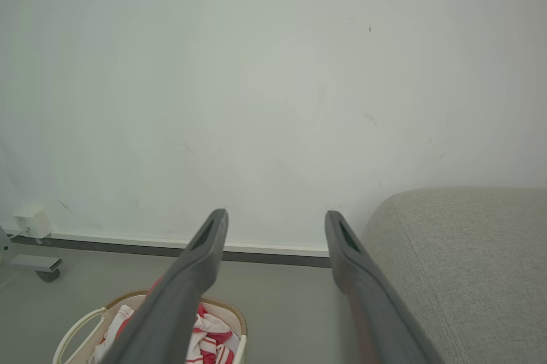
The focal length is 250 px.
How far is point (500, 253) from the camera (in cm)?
27.1
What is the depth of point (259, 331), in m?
0.575
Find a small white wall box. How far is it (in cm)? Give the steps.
Location: (31, 218)
Endpoints: (24, 206), (41, 237)
Apparent size = sqrt((41 - 24)^2 + (237 - 206)^2) = 35 px
Actual size: about 11.7 cm
Depth = focal length * actual size / apparent size = 250 * 11.7 / 35 = 83.6 cm
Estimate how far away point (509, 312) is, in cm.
21.5
